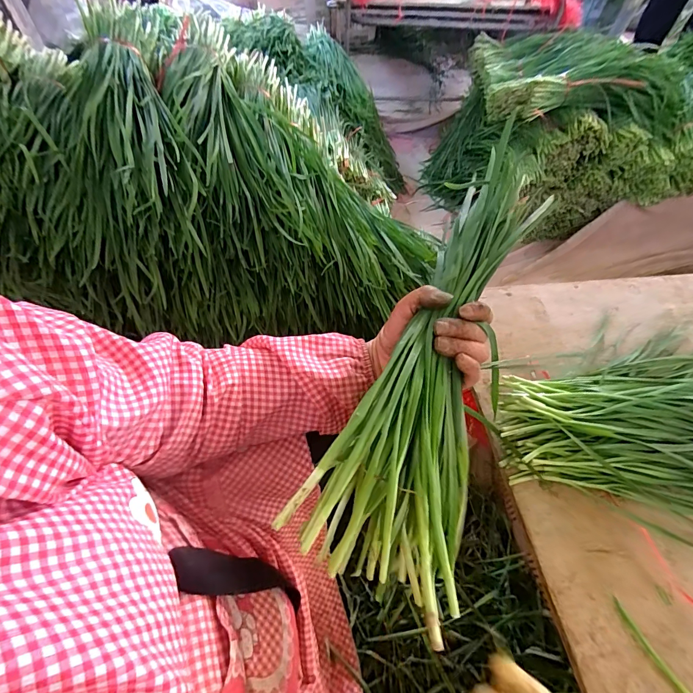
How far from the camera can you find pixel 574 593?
35.9 cm

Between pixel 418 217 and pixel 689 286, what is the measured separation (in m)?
0.874

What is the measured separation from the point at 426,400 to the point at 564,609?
10.40 inches

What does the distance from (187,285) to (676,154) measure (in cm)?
126.1

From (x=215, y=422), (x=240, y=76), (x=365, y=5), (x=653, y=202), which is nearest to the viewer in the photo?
(x=215, y=422)

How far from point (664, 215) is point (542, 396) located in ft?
3.643

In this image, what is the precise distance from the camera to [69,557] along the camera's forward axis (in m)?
0.163

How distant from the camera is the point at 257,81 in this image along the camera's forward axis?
27.26 inches

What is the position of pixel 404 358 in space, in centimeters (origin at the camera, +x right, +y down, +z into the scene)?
(4.6, 0.9, 28.9)

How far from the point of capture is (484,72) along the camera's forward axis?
1.238 meters

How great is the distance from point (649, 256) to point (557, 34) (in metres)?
0.776

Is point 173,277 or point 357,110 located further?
point 357,110

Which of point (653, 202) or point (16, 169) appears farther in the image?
point (653, 202)

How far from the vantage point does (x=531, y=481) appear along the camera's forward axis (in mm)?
417

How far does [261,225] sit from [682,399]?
60.0cm

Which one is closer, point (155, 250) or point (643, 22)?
point (155, 250)

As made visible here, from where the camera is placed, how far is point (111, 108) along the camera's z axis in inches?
19.88

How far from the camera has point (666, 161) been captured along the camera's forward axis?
97.1 centimetres

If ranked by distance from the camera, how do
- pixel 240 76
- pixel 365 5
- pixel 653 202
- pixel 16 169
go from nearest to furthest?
pixel 16 169
pixel 240 76
pixel 653 202
pixel 365 5

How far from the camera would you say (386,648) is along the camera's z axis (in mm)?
489

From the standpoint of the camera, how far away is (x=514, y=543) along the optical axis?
680mm

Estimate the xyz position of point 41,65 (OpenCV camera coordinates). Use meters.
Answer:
(-0.517, -0.477, 0.620)

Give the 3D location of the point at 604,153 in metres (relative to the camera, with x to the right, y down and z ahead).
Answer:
(0.683, -0.511, 0.968)
